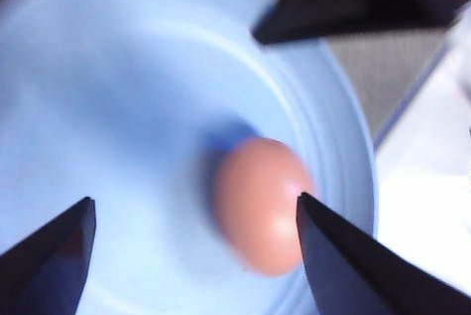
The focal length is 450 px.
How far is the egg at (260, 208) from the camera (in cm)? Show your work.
Actual span ≈ 5.7 cm
Opposite edges: (250, 266), (272, 140)
Span in the image = √((272 - 250)² + (266 - 140)²) = 128 px
Depth = focal length × actual span / span in the image = 450 × 5.7 / 128 = 20.0 cm
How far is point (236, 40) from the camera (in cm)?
24.2
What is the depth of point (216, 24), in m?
0.239
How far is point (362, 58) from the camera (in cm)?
36.6
